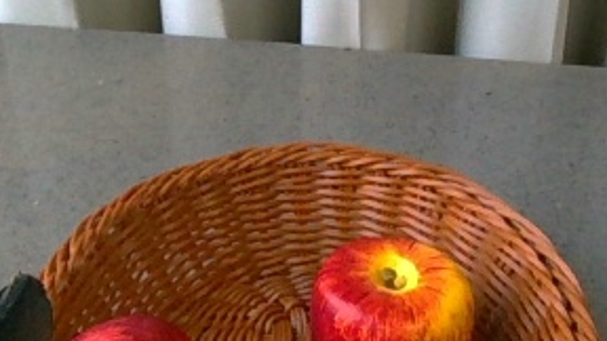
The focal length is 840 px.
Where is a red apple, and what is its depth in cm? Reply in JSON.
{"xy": [388, 295], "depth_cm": 33.3}
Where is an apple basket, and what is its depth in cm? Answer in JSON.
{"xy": [216, 245], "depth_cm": 43.4}
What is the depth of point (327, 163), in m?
0.440
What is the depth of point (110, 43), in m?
0.709
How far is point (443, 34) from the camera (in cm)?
71.6
